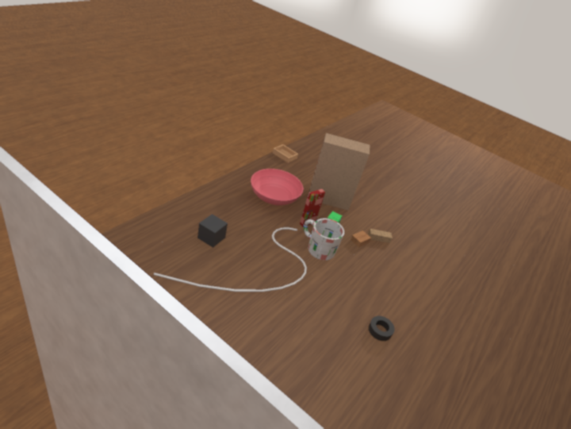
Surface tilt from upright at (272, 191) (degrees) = 90°
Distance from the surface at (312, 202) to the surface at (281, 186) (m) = 0.194 m
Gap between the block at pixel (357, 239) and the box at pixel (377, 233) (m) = 0.010 m
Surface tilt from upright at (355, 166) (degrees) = 0°
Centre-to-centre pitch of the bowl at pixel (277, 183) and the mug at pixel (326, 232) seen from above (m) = 0.243 m
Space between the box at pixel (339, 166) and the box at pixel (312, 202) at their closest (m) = 0.093 m
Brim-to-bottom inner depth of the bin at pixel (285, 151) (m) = 0.015 m
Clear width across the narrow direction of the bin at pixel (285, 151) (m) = 0.044 m
